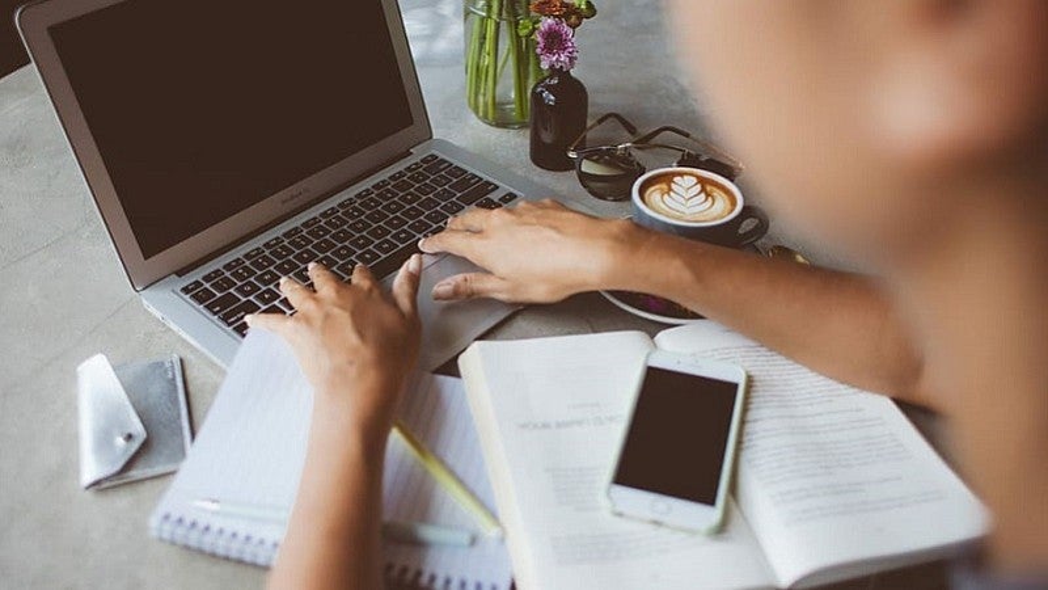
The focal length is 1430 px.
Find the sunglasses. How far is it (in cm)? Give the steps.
Location: (641, 157)
Edges: (570, 157), (738, 160)
Apparent size = √((738 − 570)² + (160 − 157)²) = 168 px
Physical size ≈ 13.5 cm
Depth = focal length × physical size ÷ apparent size = 1430 × 13.5 ÷ 168 = 114.9 cm
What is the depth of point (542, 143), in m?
1.169
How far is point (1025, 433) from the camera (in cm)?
65.5
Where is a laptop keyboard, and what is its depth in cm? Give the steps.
Location: (346, 237)
Edges: (194, 303), (493, 182)
Apparent size = √((493 − 194)² + (303 − 182)²) = 323 px
Physical size ≈ 23.9 cm
Depth = focal length × physical size ÷ apparent size = 1430 × 23.9 ÷ 323 = 105.8 cm
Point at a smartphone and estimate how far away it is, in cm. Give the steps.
Location: (680, 443)
Edges: (660, 523), (702, 359)
Apparent size = √((702 − 660)² + (523 − 359)²) = 169 px
Physical size ≈ 10.2 cm
Depth = focal length × physical size ÷ apparent size = 1430 × 10.2 ÷ 169 = 86.3 cm
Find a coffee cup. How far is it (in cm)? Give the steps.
Location: (696, 207)
Edges: (633, 189), (768, 227)
Apparent size = √((768 − 633)² + (227 − 189)²) = 140 px
Physical size ≈ 10.1 cm
Depth = focal length × physical size ÷ apparent size = 1430 × 10.1 ÷ 140 = 103.2 cm
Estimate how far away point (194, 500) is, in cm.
84.6
